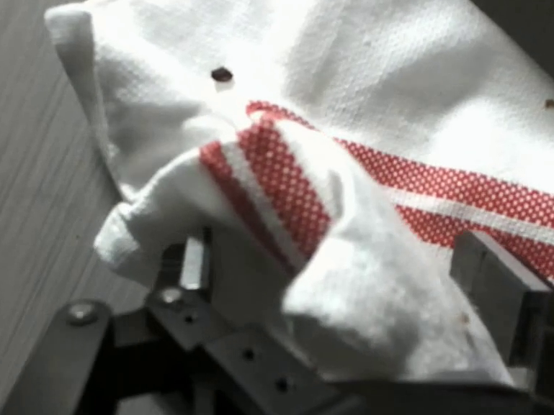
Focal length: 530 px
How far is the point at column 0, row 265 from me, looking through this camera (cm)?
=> 18.7 cm
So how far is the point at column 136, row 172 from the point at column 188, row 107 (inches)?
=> 1.1 in
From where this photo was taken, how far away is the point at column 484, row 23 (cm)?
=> 16.3 cm
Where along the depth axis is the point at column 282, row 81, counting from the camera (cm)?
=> 16.8 cm
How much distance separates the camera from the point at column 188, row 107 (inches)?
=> 5.6 in
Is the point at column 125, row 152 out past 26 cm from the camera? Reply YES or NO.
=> NO
